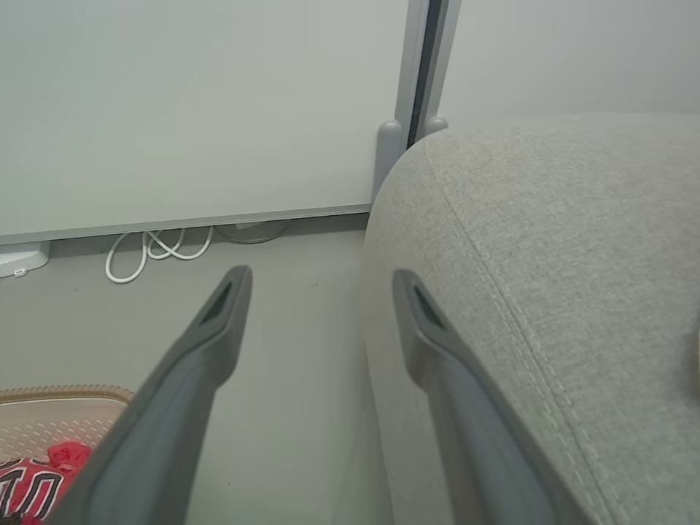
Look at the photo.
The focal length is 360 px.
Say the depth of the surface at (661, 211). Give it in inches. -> Approximately 8.1 inches
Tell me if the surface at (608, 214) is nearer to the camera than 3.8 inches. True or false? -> False
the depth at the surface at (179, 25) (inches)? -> Approximately 16.9 inches
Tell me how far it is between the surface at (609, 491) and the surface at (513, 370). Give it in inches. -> Approximately 2.1 inches
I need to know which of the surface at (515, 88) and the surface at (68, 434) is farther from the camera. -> The surface at (515, 88)
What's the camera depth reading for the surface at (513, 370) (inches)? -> Approximately 6.6 inches
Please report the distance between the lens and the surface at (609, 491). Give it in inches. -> Approximately 4.9 inches
